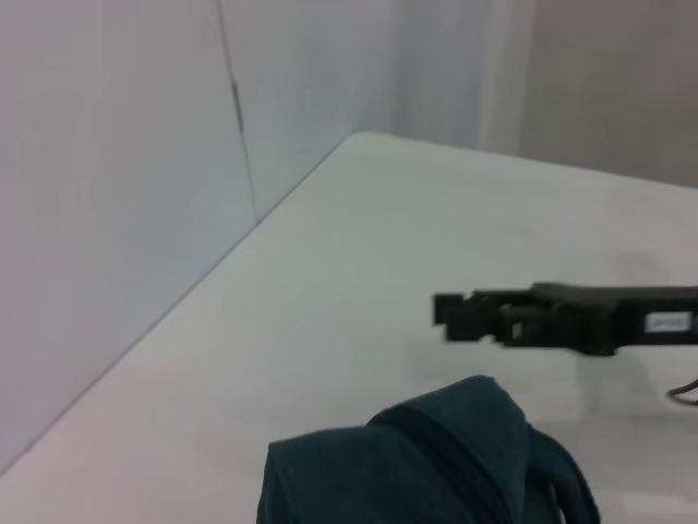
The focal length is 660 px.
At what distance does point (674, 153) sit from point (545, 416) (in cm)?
91.0

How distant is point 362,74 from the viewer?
28.51 inches

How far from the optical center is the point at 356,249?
0.599 m

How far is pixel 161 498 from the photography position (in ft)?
1.364

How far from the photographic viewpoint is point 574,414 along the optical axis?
1.496 ft

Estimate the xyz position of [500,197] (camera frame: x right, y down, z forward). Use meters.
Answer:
(0.155, -0.067, 0.654)

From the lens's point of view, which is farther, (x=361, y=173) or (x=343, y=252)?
(x=361, y=173)

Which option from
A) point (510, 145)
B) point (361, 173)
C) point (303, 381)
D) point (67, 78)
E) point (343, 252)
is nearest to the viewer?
point (67, 78)

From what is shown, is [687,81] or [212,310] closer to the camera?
[212,310]

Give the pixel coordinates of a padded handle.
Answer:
[562,485]

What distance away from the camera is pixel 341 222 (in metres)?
0.631

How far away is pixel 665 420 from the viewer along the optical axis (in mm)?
449

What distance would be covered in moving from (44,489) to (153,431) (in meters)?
0.073

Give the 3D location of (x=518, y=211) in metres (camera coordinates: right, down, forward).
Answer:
(0.168, -0.051, 0.635)

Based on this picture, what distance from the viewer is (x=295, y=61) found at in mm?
592

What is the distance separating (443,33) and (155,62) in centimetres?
55.2

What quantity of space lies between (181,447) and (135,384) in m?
0.069

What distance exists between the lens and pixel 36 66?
1.184ft
